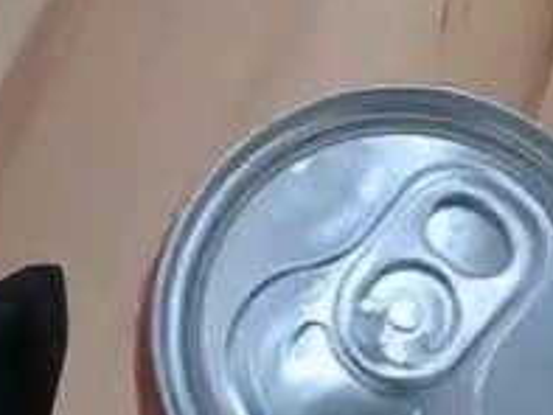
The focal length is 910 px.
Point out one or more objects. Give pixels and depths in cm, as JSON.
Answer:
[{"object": "red can", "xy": [400, 365], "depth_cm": 9.4}]

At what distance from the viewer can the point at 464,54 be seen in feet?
0.80

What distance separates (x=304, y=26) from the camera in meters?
0.25

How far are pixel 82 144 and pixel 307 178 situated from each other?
0.499 feet

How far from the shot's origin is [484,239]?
0.10 m

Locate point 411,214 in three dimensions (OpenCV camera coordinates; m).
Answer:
(0.015, 0.001, 0.099)

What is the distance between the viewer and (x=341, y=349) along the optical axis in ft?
0.31

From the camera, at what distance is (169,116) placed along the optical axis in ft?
0.80

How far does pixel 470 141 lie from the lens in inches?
4.07

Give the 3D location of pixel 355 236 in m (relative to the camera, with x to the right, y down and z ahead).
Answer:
(0.009, 0.003, 0.098)

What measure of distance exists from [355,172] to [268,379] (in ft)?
0.08

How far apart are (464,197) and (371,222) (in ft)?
0.04

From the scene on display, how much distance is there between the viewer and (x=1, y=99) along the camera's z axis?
24.9cm

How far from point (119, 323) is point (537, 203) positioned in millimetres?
145

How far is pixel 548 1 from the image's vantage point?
24.6 cm
